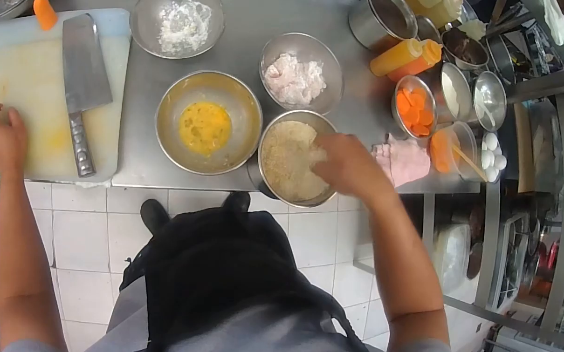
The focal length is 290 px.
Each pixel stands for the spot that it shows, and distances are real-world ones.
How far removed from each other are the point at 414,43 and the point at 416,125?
20.9 cm

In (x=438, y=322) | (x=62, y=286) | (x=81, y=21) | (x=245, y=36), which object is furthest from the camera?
(x=62, y=286)

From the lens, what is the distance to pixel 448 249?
1165 millimetres

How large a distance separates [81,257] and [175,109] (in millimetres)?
1132

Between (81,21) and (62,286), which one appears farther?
(62,286)

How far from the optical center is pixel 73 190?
1.10m

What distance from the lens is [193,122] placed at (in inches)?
19.08

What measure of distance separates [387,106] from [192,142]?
48.3 cm

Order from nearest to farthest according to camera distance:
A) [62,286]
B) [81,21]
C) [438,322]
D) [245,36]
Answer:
[438,322] → [81,21] → [245,36] → [62,286]

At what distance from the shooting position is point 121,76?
1.372 feet

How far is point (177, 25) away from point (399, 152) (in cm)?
56.3

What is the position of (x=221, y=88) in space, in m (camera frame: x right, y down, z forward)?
(-0.103, -0.152, 0.475)

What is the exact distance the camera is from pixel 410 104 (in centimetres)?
65.1

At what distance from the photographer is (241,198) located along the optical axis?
134.7cm

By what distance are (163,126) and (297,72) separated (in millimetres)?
286

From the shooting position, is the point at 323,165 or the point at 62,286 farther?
the point at 62,286

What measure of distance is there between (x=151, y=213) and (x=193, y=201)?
0.696ft

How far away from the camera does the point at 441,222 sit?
48.73 inches

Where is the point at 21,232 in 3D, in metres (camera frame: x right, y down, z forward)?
(-0.357, 0.084, 0.270)

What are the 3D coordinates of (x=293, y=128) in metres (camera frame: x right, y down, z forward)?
(0.021, -0.084, 0.501)

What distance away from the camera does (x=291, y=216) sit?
1494 mm

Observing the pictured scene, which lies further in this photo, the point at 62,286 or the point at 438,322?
the point at 62,286

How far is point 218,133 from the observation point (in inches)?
19.71
